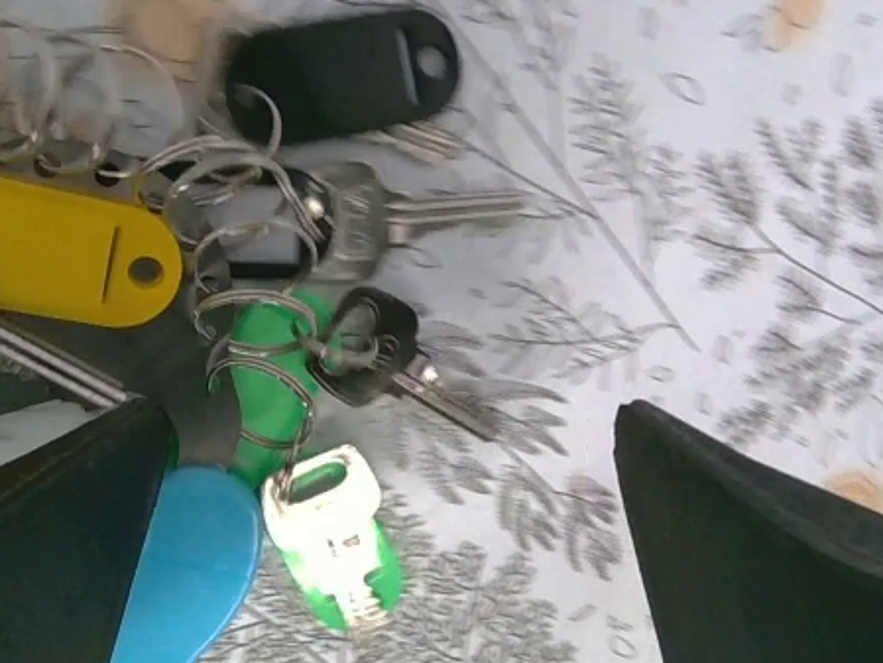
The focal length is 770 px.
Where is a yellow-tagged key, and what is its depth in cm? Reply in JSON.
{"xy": [56, 252], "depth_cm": 12.5}
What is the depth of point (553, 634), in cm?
20.1
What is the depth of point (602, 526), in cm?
19.9
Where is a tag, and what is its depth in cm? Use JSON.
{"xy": [341, 557], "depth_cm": 16.5}
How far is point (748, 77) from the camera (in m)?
0.184
